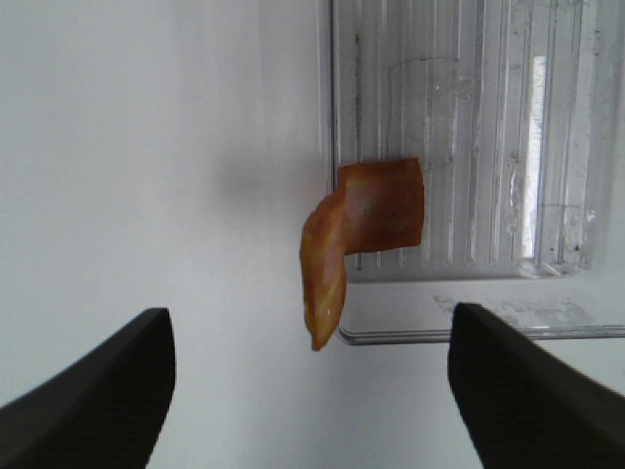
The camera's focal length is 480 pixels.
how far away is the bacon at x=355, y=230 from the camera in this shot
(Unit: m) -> ~0.228 meters
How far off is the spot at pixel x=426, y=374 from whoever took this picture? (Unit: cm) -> ~25.0 centimeters
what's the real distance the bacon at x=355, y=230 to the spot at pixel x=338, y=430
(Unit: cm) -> ~10.9 centimeters
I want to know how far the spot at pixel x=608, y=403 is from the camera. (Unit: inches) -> ~3.0 inches
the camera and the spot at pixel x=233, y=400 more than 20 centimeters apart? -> Yes
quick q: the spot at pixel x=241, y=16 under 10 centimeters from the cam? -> No
